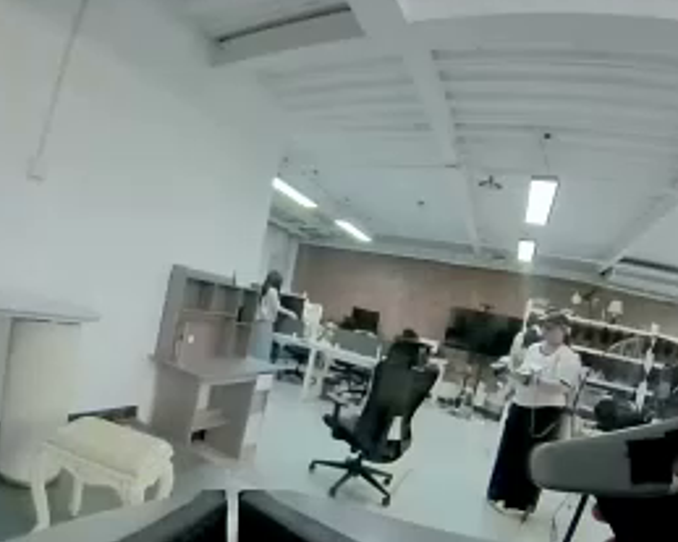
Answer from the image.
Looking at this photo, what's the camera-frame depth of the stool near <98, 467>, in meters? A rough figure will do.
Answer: 0.85
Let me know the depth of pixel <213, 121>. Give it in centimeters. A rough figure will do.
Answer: 238
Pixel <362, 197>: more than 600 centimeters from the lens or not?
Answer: no
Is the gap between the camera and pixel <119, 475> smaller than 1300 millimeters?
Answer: yes
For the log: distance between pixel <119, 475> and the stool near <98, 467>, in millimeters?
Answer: 67
